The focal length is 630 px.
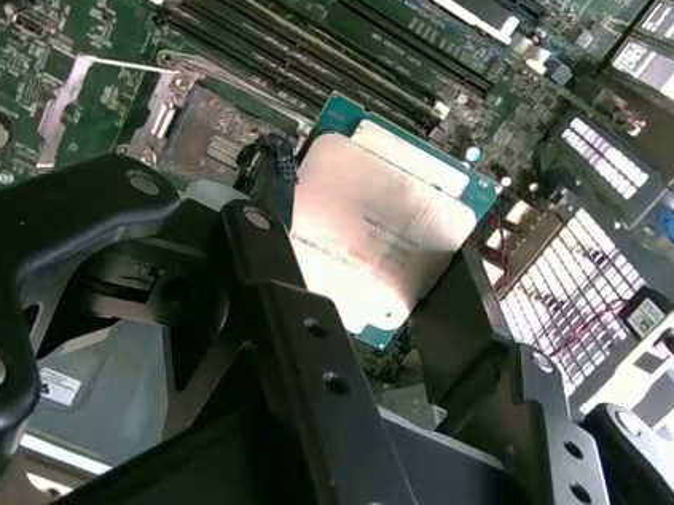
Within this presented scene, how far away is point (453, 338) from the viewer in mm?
144

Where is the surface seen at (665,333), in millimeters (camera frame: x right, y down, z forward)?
(111, 28, 215)

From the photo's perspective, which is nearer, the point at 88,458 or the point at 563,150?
the point at 88,458

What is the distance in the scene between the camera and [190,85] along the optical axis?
317 mm

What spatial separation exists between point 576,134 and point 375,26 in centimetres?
11.1

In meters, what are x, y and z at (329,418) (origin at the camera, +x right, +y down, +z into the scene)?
(-0.001, 0.020, 0.074)

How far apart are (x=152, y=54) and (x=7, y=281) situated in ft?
0.869

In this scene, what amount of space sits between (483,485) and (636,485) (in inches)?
1.34

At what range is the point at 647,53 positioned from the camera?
314 millimetres

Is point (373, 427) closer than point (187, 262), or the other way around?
point (373, 427)

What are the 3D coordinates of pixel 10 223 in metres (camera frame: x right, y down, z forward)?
(-0.044, -0.004, 0.084)

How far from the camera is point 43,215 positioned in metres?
0.089

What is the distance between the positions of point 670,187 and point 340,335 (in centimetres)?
19.2

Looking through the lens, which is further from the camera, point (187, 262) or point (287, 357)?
point (187, 262)

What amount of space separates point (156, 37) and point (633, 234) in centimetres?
23.9

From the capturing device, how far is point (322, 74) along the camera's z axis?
31.9 cm

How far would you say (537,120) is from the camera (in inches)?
13.18

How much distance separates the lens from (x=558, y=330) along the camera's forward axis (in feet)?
0.928

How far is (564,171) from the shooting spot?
0.329m

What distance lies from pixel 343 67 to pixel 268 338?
25.5cm

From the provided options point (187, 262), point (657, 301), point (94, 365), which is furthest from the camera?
point (94, 365)

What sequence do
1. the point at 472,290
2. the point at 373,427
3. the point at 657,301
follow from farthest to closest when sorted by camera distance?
the point at 657,301 → the point at 472,290 → the point at 373,427

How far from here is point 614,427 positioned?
0.114 m
